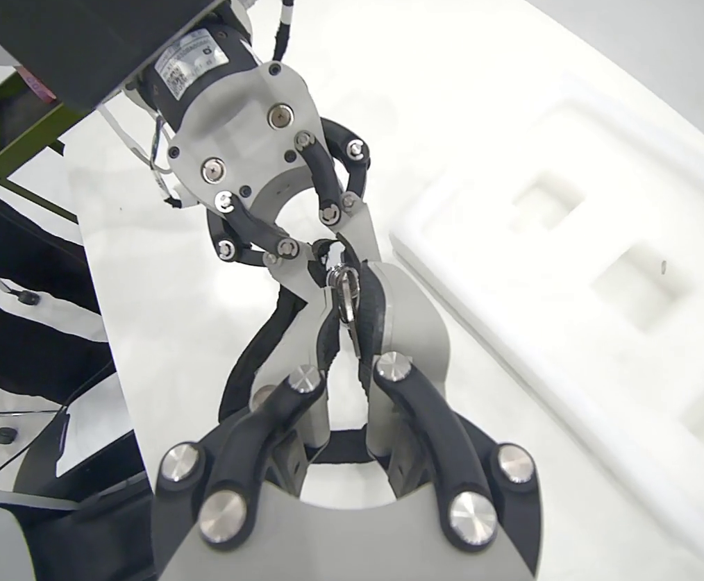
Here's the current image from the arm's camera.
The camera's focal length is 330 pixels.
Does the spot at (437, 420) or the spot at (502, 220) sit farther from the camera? the spot at (502, 220)
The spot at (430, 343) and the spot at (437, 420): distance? 2.5 cm
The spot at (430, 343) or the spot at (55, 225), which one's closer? the spot at (430, 343)
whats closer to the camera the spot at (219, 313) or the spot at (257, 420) the spot at (257, 420)
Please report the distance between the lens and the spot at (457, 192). 26.9 cm
